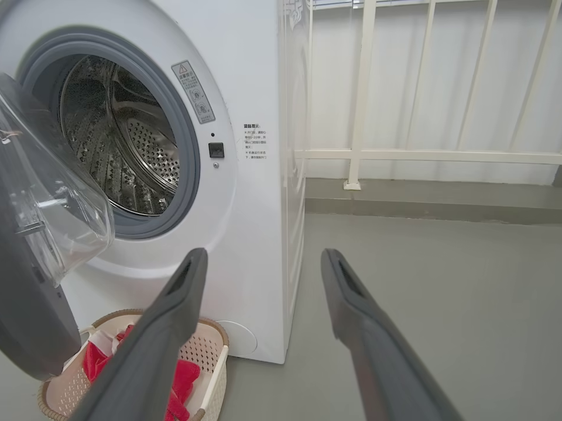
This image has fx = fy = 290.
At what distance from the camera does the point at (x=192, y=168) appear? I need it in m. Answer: 0.437 m
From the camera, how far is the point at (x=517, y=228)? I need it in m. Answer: 1.155 m
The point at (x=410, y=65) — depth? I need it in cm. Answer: 127.8 cm
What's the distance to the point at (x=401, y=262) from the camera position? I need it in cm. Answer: 96.4 cm
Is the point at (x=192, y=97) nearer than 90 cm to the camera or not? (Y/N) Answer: Y
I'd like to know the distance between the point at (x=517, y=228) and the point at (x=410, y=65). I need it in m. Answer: 0.774 m
